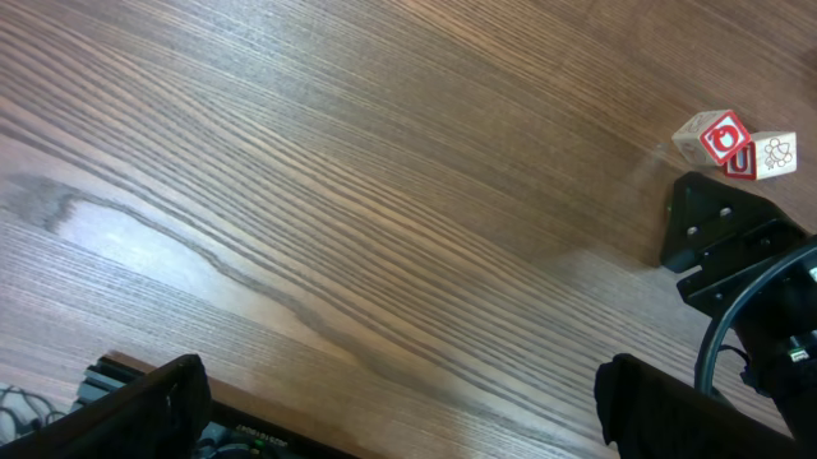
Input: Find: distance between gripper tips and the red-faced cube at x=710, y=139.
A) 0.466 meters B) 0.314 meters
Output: B
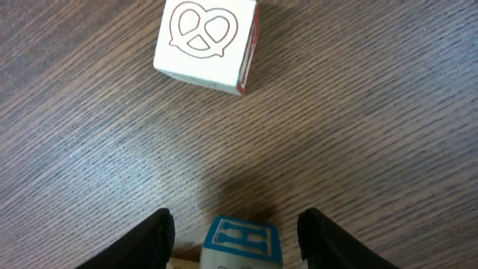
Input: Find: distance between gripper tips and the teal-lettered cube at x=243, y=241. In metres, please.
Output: 0.009 meters
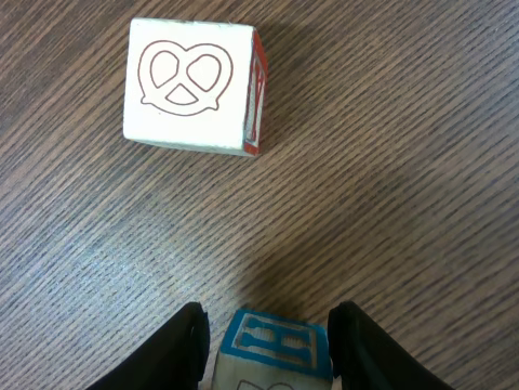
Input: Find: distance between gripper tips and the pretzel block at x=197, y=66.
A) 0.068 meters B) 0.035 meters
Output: A
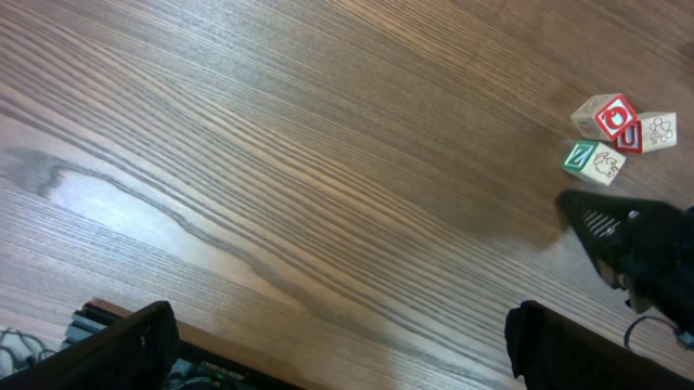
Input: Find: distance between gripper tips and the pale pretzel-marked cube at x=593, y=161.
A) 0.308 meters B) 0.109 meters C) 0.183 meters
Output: A
